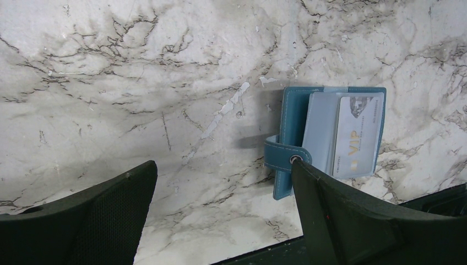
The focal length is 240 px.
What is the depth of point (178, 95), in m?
0.192
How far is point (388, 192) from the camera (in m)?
0.319
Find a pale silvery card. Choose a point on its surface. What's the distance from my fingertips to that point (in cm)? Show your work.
Where the fingertips would meet: pixel (224, 165), depth ≈ 14.9 cm
Pale silvery card: pixel (360, 107), depth ≈ 24.9 cm
Ahead = object depth - fingertip depth = 24.9 - 14.9 = 10.0 cm
Right of the fingertips ≈ 13.9 cm
Down from the fingertips ≈ -4.8 cm
Total distance = √(ahead² + right² + down²) = √(10.0² + 13.9² + (-4.8)²) = 17.8 cm
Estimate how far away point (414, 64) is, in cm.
28.7
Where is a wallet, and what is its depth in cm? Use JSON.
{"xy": [284, 150], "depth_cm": 18.8}
